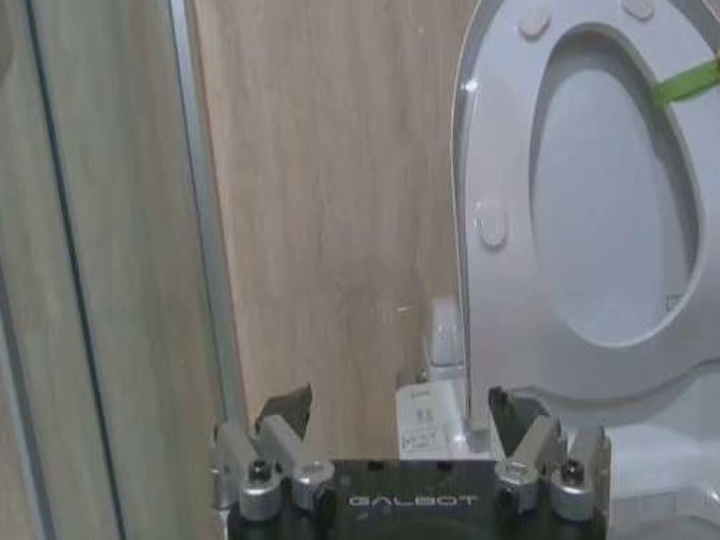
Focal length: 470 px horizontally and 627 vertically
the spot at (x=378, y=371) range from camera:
93 cm
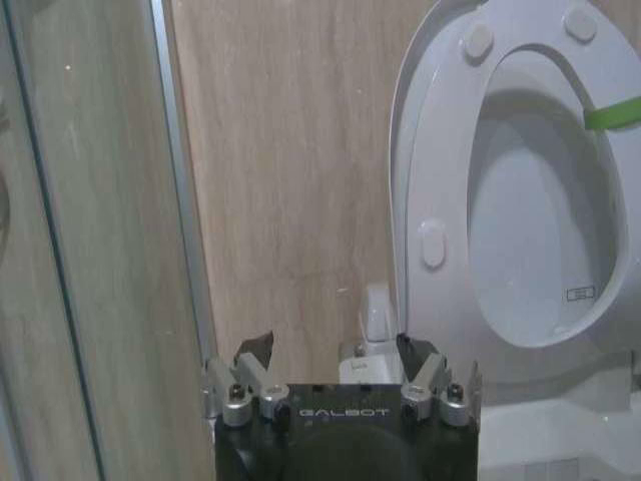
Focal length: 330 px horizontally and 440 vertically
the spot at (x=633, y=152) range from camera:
44 cm
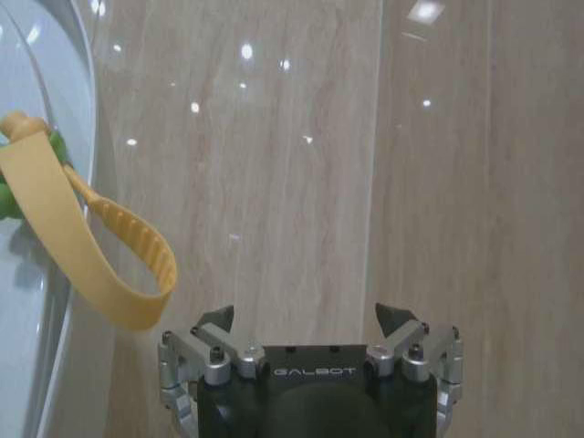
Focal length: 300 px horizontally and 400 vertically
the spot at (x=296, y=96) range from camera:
55 cm
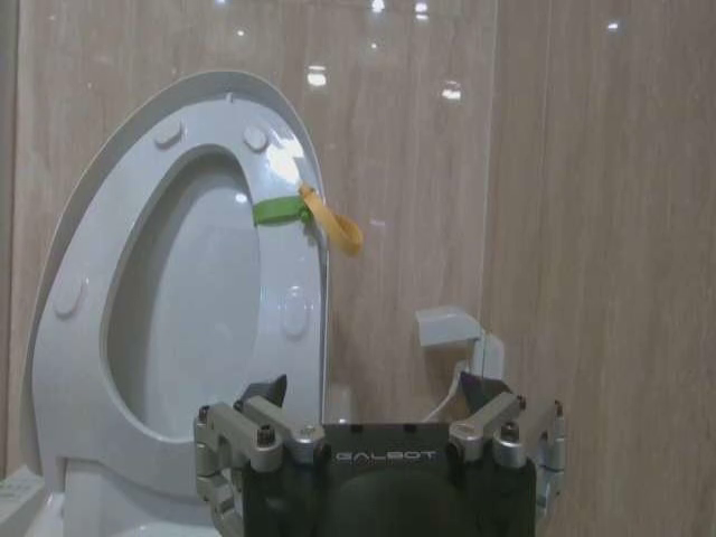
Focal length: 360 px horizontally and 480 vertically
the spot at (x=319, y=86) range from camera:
83 cm
